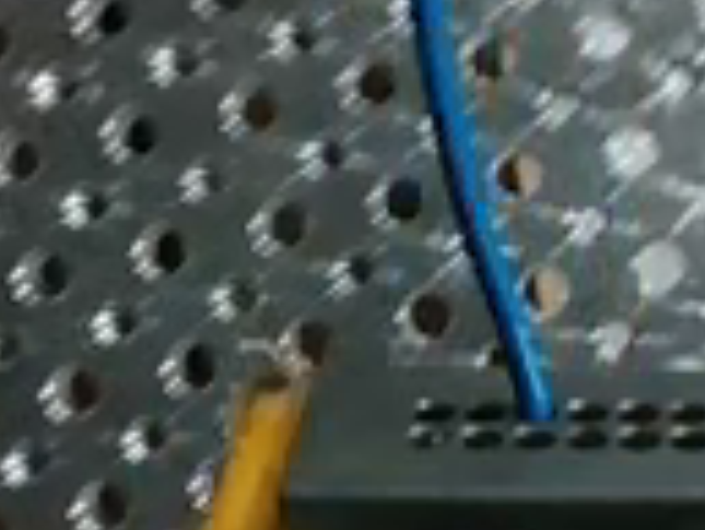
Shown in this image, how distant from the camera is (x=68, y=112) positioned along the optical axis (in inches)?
10.99

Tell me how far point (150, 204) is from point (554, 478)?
0.172 meters

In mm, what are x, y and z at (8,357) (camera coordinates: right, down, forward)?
(-56, 16, 281)

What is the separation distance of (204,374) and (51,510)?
34 millimetres

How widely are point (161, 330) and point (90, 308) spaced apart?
0.040 ft

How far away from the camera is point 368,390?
0.412 ft

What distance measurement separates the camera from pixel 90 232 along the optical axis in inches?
10.97

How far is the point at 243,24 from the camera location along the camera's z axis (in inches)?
10.84

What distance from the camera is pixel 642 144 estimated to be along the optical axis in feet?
0.875

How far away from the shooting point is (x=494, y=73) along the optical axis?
274 mm

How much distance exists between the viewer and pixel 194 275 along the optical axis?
277mm

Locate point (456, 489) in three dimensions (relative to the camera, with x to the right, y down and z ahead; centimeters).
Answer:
(0.7, 1.6, 11.4)

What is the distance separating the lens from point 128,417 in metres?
0.278

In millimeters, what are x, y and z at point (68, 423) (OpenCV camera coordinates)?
(-46, 26, 279)

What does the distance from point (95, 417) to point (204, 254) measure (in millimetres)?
33

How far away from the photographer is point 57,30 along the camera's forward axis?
0.917 ft
